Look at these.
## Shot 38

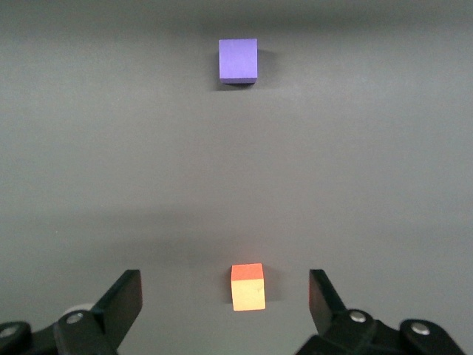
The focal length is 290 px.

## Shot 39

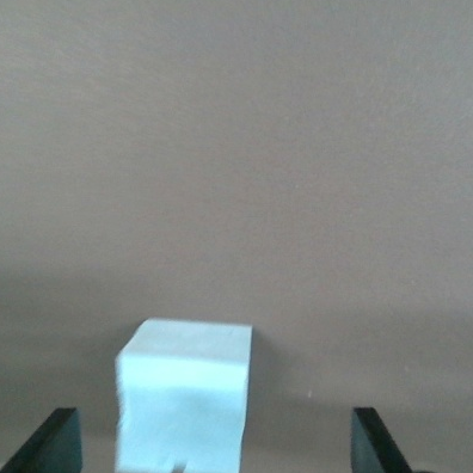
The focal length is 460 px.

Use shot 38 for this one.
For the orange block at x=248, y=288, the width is 6 centimeters.
